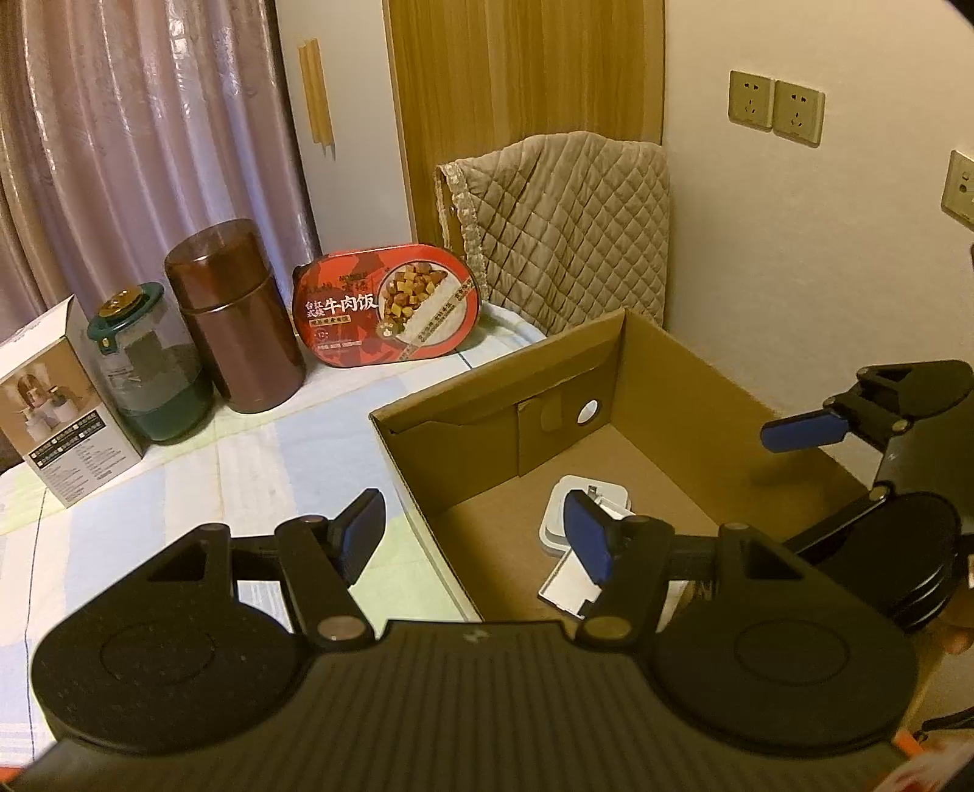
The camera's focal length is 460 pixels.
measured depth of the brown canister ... 374 millimetres
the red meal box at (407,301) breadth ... 126 millimetres
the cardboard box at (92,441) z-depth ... 360 millimetres
